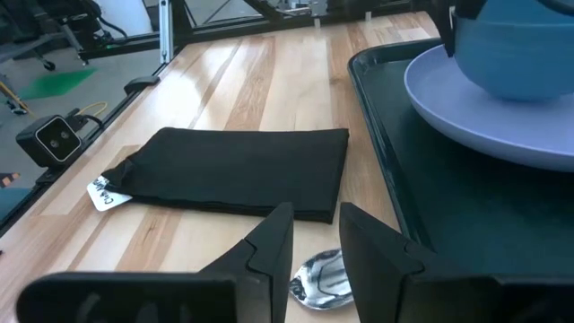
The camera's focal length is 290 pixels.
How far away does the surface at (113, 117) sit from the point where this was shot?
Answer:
Estimated at 437 mm.
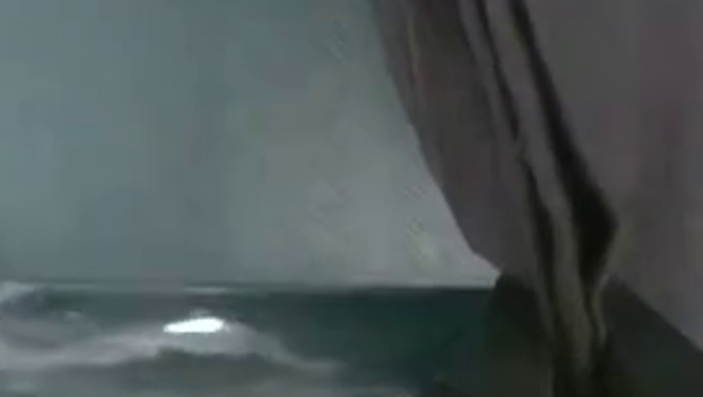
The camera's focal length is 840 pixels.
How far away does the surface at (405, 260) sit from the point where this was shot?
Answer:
Estimated at 183 mm.
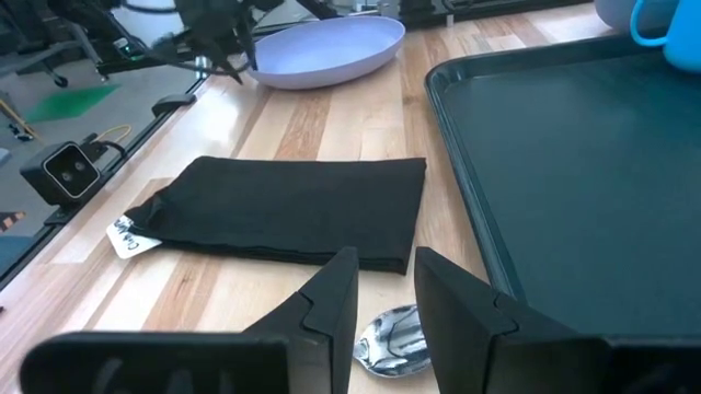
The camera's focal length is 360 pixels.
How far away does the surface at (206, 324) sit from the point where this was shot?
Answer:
Estimated at 222 mm.
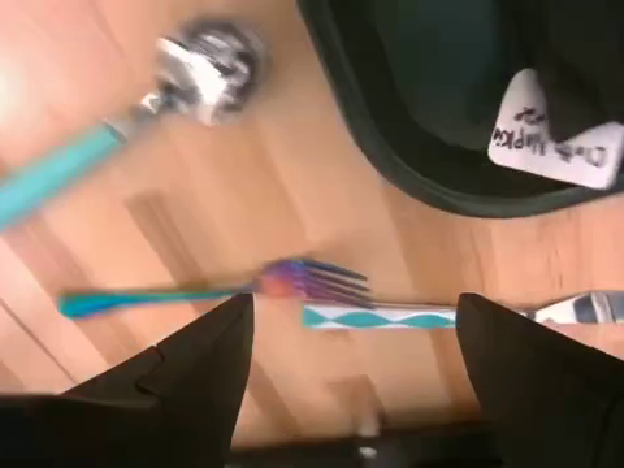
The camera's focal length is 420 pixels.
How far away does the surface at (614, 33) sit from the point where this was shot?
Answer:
Estimated at 146 mm.
